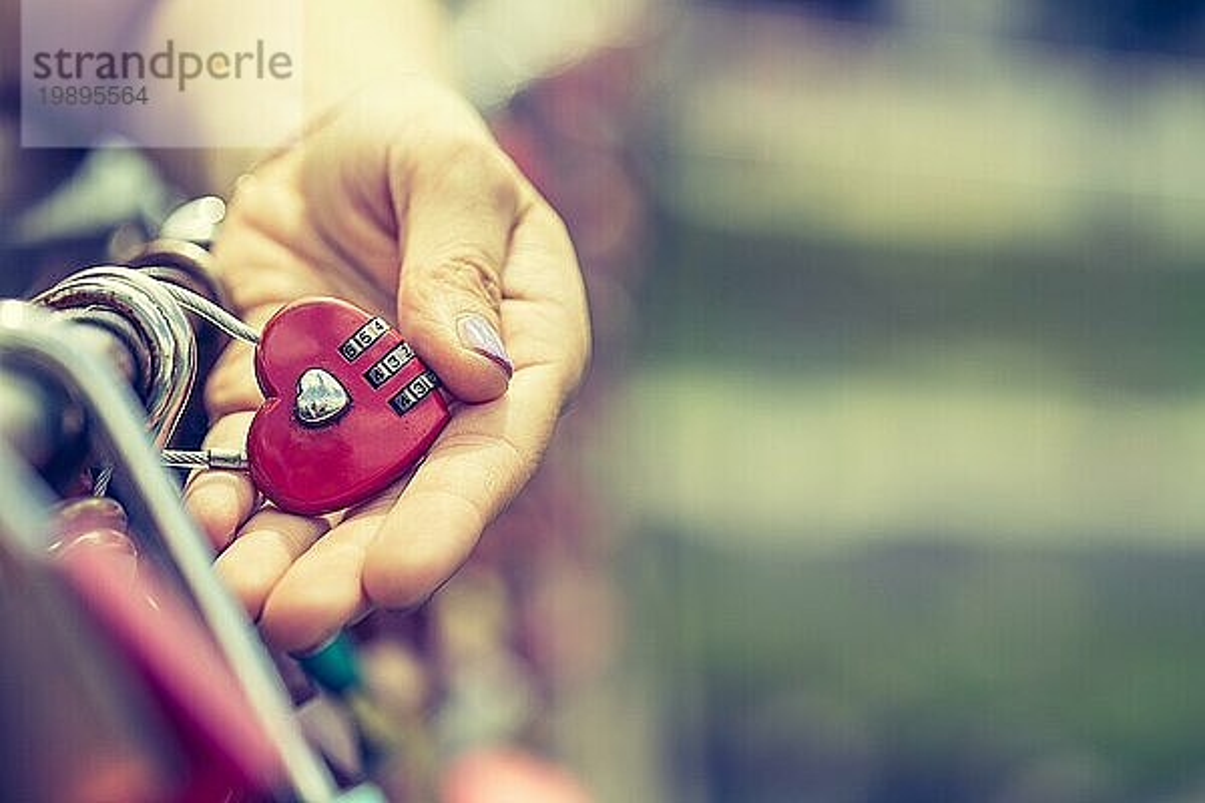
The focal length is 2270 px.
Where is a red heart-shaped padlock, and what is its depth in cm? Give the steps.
Pixel: (338, 408)
Endpoints: (320, 512), (354, 306)
Span in the image = sqrt((354 - 320)**2 + (512 - 306)**2) = 209 px
Real span ~ 4.0 cm
Distance from the camera = focal length * real span / span in the image = 2270 * 4.0 / 209 = 43.4 cm
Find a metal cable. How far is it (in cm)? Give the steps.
Pixel: (211, 314)
Endpoints: (161, 282), (258, 342)
Span in the image = sqrt((258 - 161)**2 + (342 - 282)**2) = 114 px
Real span ~ 2.2 cm
Distance from the camera = focal length * real span / span in the image = 2270 * 2.2 / 114 = 43.8 cm
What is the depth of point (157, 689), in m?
0.367
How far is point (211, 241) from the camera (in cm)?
46.2
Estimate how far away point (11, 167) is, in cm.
46.8
